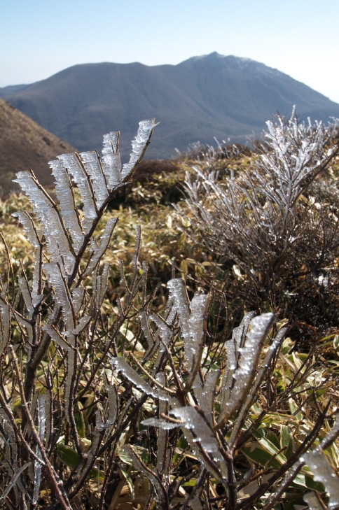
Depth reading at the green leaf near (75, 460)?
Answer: The camera is 0.832 m from the green leaf near (75, 460).
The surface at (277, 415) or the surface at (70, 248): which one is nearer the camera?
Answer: That's the surface at (70, 248).
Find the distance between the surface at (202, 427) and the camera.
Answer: Estimated at 0.447 m.
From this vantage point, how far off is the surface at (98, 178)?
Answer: 0.545 m or so.
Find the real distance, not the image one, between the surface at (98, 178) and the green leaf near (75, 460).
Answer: I'd say 0.510 m.
